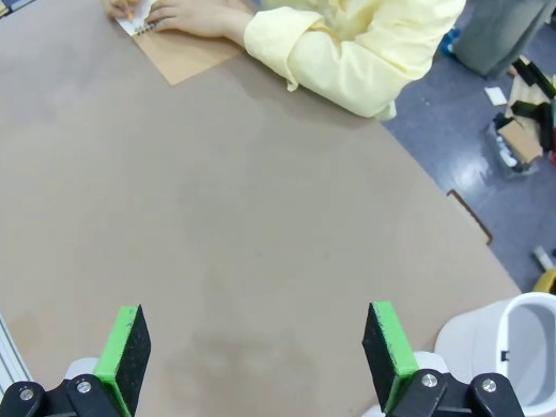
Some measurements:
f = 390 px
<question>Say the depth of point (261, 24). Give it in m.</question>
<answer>0.536 metres.</answer>
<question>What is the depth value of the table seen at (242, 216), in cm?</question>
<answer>48.5 centimetres.</answer>
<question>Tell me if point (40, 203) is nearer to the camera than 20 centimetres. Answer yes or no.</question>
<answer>No.</answer>
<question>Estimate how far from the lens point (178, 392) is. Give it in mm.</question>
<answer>393 millimetres.</answer>
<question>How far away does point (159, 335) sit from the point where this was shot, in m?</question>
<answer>0.416 metres.</answer>
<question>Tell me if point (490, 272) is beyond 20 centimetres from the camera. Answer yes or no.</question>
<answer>Yes.</answer>
